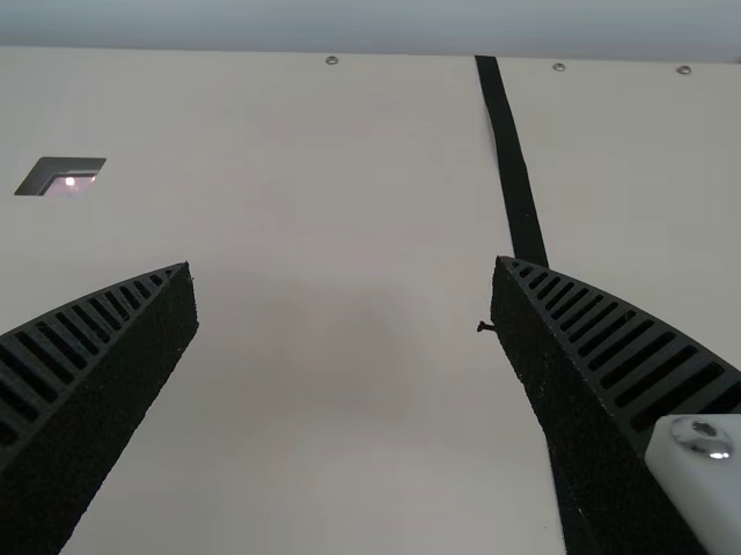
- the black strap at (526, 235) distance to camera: 0.359 metres
